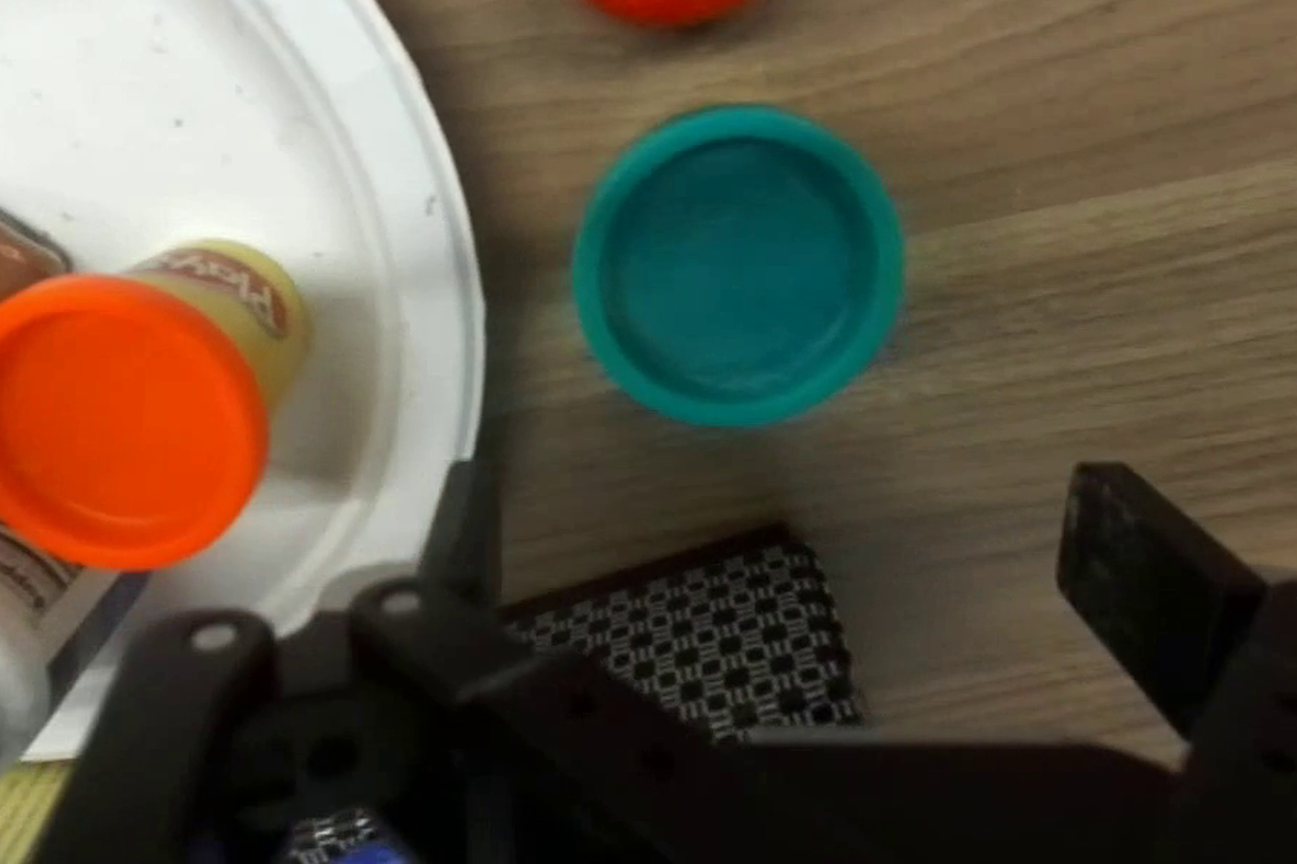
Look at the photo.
What's the grasp width for the teal lid @ (738, 240)?
5.1 centimetres
Say which is nearer to the lens: the plate @ (55, 10) or the teal lid @ (738, 240).
The teal lid
